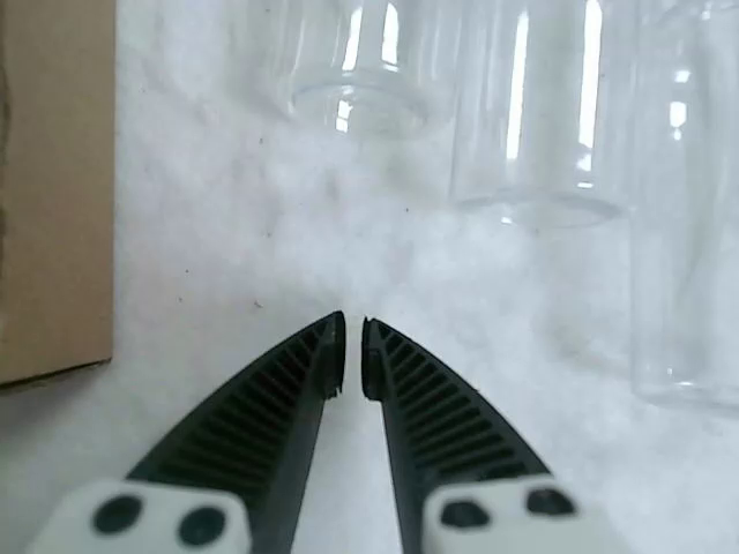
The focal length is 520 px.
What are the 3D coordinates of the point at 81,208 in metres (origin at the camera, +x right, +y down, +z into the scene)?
(-0.079, -0.018, 0.138)

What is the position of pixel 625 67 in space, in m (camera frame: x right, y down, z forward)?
(0.085, -0.073, 0.182)

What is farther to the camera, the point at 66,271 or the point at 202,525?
the point at 66,271

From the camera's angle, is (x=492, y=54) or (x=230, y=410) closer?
(x=230, y=410)

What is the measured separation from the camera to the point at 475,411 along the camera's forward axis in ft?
0.331

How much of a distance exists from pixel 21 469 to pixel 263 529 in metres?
0.116

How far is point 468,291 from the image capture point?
0.575ft

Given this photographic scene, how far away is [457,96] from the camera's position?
0.175 meters

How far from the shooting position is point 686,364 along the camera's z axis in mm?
182

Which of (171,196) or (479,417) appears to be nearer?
(479,417)

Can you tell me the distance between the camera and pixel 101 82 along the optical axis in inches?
5.89

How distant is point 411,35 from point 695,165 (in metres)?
0.111

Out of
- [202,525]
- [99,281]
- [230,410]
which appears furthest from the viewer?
[99,281]

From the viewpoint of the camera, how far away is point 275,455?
9.2 cm

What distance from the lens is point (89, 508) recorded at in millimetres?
73

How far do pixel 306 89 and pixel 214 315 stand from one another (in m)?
0.079

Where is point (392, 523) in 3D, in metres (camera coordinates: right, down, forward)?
(0.004, 0.079, 0.168)

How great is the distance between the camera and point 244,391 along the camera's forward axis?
104mm

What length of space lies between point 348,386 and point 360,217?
55mm

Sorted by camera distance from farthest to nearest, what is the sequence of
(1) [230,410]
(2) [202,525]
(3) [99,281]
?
(3) [99,281] → (1) [230,410] → (2) [202,525]

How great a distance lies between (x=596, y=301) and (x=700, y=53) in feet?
0.319

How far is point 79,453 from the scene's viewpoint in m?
0.156

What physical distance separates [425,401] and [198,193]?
10.7 cm
